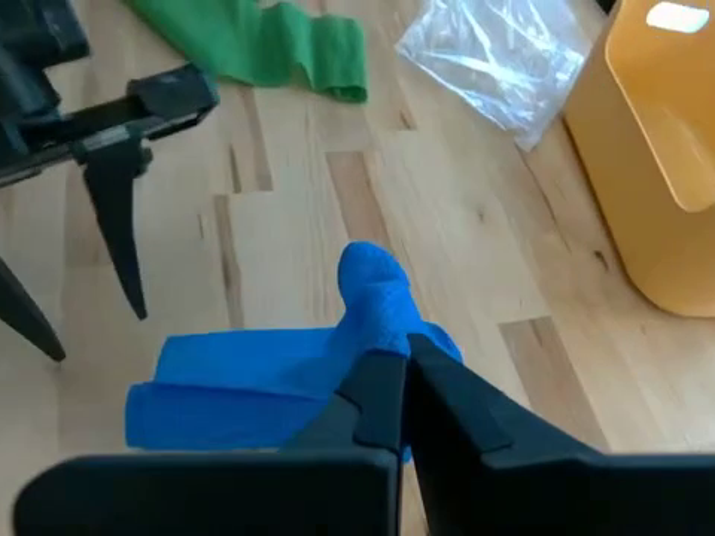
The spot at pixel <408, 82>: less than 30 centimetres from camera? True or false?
False
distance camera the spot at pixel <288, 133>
37.2 centimetres
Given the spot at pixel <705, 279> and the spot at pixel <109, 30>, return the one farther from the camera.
The spot at pixel <109, 30>
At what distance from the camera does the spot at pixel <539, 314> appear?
33.6 centimetres
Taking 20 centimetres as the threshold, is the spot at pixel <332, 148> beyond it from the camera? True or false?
True
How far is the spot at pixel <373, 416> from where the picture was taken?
6.7 centimetres
